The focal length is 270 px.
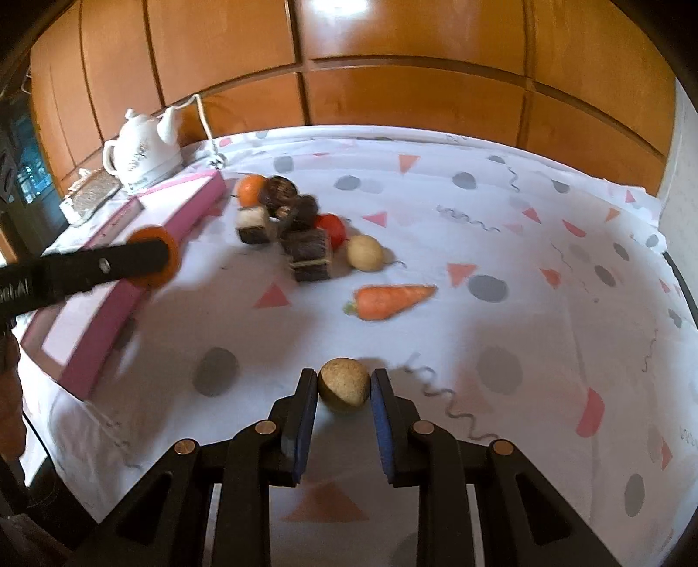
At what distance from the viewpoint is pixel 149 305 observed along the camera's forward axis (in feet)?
0.59

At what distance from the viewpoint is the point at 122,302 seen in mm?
161

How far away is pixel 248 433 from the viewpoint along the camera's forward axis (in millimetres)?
72

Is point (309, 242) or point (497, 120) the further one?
point (497, 120)

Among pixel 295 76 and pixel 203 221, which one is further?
pixel 295 76

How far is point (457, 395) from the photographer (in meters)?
0.12

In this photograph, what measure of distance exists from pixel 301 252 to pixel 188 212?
16.0cm

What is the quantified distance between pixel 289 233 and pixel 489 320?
0.504 ft

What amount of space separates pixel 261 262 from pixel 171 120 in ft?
1.47

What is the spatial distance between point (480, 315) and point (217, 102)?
23.78 inches

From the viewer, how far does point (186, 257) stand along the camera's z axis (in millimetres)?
216

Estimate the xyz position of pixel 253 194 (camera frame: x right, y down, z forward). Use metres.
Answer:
(-0.089, -0.109, 0.241)

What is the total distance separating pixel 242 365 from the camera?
5.66 inches

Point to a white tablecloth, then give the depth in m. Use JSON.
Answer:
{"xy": [502, 227], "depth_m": 0.224}

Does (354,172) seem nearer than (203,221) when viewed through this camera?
No

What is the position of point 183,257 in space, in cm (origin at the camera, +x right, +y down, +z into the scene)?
(-14.8, -4.4, 21.6)

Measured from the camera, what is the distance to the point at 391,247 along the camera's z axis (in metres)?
0.21

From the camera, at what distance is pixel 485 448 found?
0.07 metres
